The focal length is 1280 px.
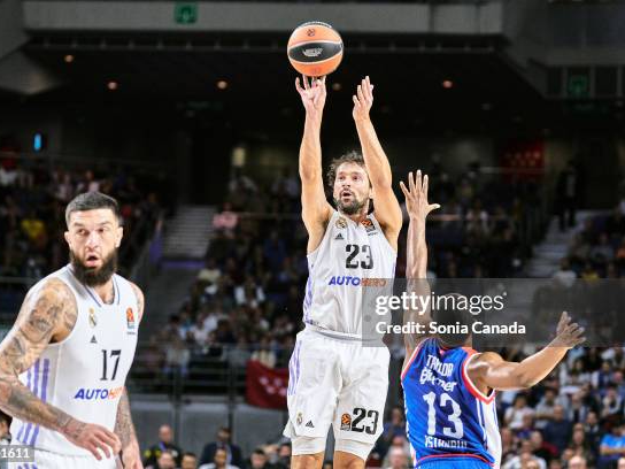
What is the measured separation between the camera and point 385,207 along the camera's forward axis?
10.1m

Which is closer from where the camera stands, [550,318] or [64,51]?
[550,318]

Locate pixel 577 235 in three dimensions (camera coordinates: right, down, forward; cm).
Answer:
(575, 1, 2791)

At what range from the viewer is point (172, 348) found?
23.1 metres

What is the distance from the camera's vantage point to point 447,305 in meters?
8.87

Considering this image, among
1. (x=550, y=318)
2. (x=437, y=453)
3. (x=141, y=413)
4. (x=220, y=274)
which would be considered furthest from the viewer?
(x=220, y=274)

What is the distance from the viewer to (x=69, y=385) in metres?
7.11

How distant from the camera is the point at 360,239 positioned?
1007 cm

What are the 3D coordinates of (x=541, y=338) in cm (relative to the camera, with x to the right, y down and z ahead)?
(225, 102, 1263)

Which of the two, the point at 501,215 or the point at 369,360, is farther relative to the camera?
the point at 501,215

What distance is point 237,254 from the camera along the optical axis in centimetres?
2725

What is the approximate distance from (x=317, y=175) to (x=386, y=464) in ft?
28.4

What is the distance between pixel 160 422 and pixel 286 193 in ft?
30.5

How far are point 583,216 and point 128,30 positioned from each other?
12.0 metres

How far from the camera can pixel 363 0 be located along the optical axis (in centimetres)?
2689

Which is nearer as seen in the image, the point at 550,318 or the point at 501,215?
the point at 550,318

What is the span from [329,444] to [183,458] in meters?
3.80

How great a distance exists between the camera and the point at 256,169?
109ft

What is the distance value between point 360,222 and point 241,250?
17.3m

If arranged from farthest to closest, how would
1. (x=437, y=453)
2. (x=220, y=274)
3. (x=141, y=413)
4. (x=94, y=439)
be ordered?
(x=220, y=274)
(x=141, y=413)
(x=437, y=453)
(x=94, y=439)

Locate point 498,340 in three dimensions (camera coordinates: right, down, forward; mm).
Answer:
(1469, 841, 10165)

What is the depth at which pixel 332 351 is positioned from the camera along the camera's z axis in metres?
9.90

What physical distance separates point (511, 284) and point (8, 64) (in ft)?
57.8
